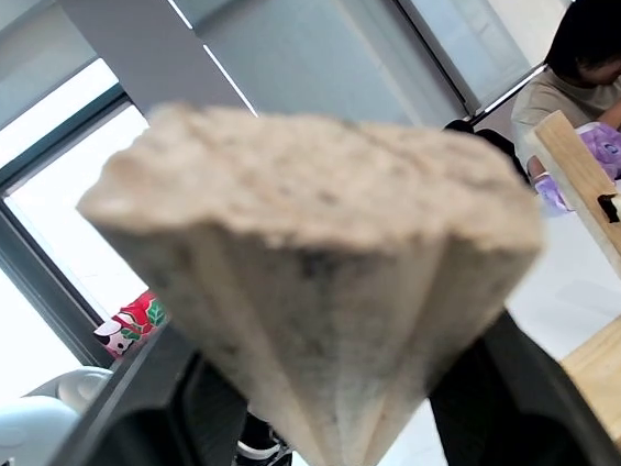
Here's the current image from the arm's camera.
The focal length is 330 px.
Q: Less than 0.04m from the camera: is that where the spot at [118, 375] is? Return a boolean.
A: false
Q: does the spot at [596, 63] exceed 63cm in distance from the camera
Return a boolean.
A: true
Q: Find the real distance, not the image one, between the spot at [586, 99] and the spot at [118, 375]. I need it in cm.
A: About 129.1cm, straight-line.
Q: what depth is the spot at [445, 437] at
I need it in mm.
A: The depth is 67mm.
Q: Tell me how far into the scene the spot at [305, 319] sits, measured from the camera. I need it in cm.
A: 5.2cm or so.
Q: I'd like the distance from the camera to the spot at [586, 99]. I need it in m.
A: It's about 0.952m away.
